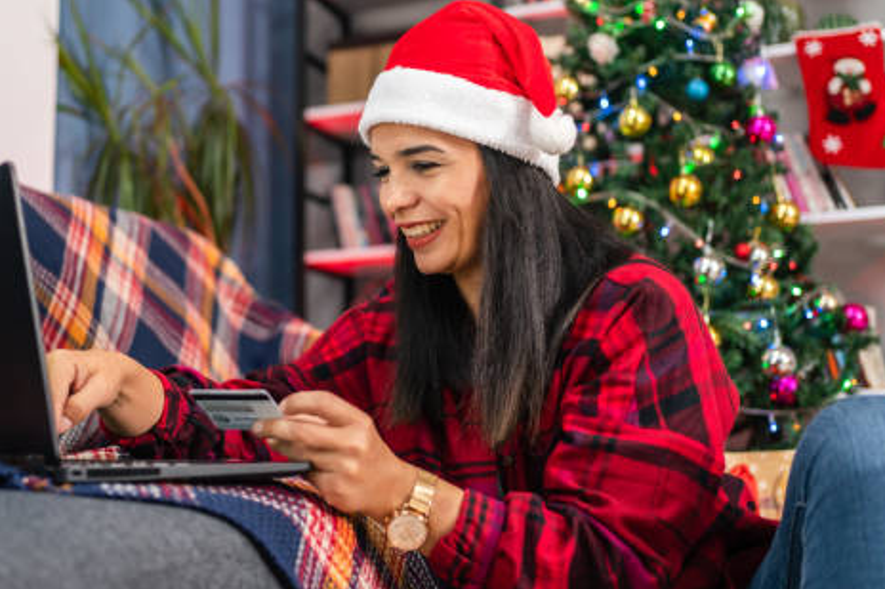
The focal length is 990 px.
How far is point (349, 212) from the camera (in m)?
3.328
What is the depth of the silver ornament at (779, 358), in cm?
217.8
